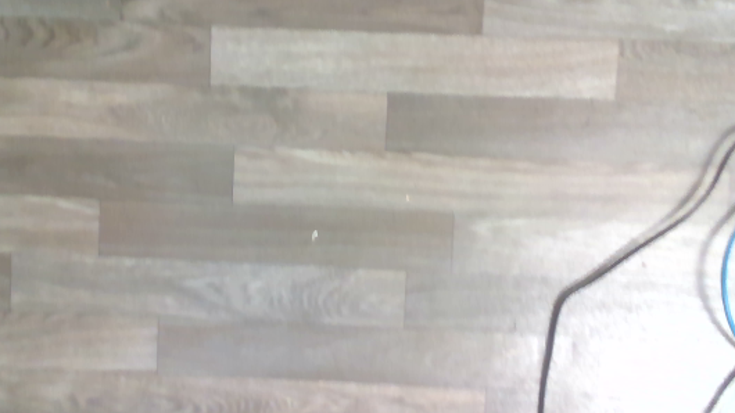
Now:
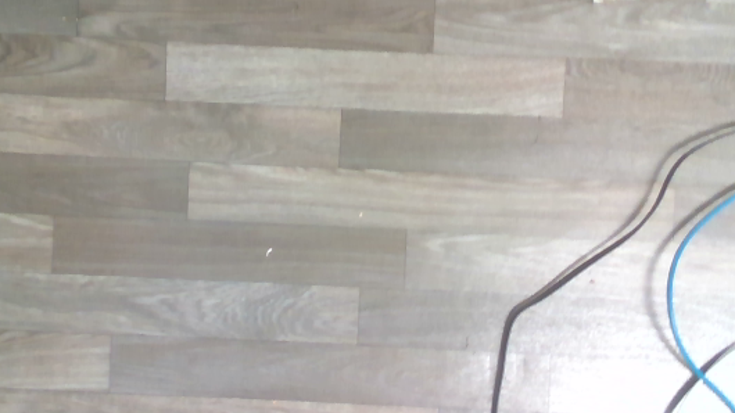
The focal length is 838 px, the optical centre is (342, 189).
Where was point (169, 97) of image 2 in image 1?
[214, 81]
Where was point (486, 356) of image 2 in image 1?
[534, 339]
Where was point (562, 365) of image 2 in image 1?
[610, 349]
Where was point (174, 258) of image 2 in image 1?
[220, 242]
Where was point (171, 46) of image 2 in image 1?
[215, 30]
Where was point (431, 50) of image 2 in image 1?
[481, 32]
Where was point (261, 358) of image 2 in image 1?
[308, 341]
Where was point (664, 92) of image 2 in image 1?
[720, 72]
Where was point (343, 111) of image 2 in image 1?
[389, 95]
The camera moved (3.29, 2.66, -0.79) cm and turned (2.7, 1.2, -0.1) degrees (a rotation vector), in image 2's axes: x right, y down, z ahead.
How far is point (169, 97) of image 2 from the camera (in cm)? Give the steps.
Same point in image 1: (214, 81)
Lens distortion: small
Corrected for the turn = (214, 81) rotated by (-2.7, -1.2, 0.1) degrees = (197, 120)
Disparity in x = 197 - 169 = 28 px
Pixels from centre = 197 - 342 = -145 px
Depth = (focal length · move right - pixels from centre · move ahead) / disparity = (838 · 3.29 - (-145) · (-0.79)) / 28 = (2757.02 - 114.55) / 28 = 2642.47 / 28 = 94.4 cm
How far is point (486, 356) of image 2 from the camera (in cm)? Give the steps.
Same point in image 1: (534, 339)
Lens distortion: small
Corrected for the turn = (534, 339) rotated by (-2.7, -1.2, 0.1) degrees = (517, 380)
Disparity in x = 517 - 486 = 31 px
Pixels from centre = 517 - 342 = 175 px
Depth = (focal length · move right - pixels from centre · move ahead) / disparity = (838 · 3.29 - 175 · (-0.79)) / 31 = (2757.02 - (-138.25)) / 31 = 2895.27 / 31 = 93.4 cm
